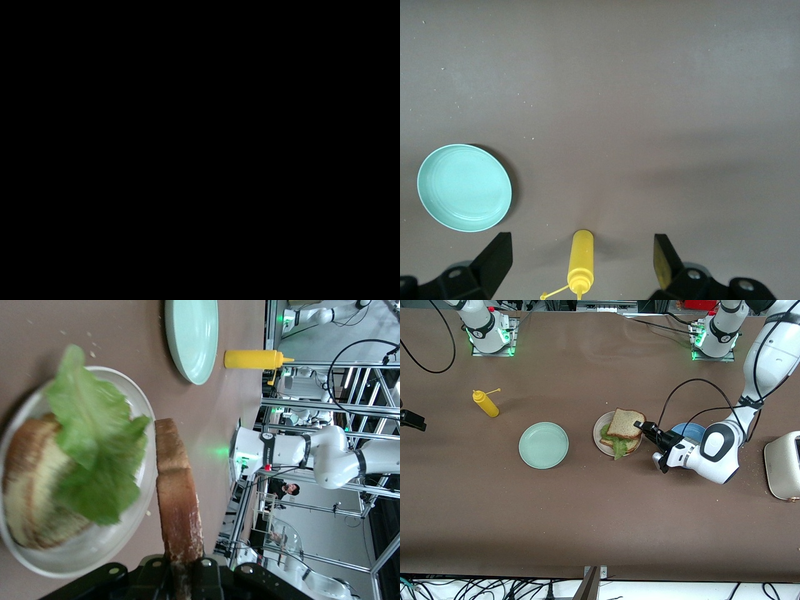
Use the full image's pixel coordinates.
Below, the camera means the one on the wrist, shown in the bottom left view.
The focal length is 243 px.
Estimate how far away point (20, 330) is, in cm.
18.3
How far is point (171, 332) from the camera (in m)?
0.353
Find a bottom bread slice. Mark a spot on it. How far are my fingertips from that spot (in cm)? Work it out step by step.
Where the fingertips would meet: at (186, 544), depth: about 16.4 cm
Bottom bread slice: at (38, 482), depth: about 17.2 cm
Ahead = object depth - fingertip depth = 17.2 - 16.4 = 0.8 cm
Right of the fingertips: about -10.7 cm
Down from the fingertips: about -4.1 cm
Straight-line distance = sqrt(ahead^2 + right^2 + down^2) = sqrt(0.8^2 + (-10.7)^2 + (-4.1)^2) = 11.5 cm
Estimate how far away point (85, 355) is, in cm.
24.1
